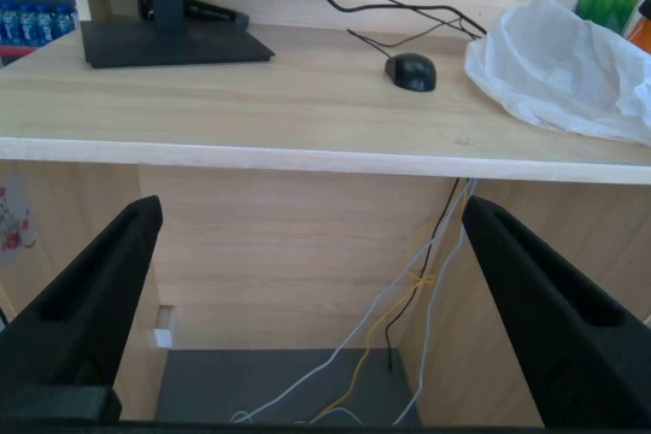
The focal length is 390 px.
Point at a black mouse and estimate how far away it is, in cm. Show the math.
Location: (411, 70)
Endpoints: (386, 72), (435, 72)
Apparent span = 435 - 386 = 49 px
Actual span ≈ 5.9 cm
Depth = focal length × actual span / apparent span = 390 × 5.9 / 49 = 47.0 cm
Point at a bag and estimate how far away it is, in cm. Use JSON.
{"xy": [569, 77], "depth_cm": 36.9}
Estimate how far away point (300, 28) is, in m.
0.671
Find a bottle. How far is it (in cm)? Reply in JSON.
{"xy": [28, 19], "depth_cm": 150.9}
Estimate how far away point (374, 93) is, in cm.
44.5
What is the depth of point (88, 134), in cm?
30.2
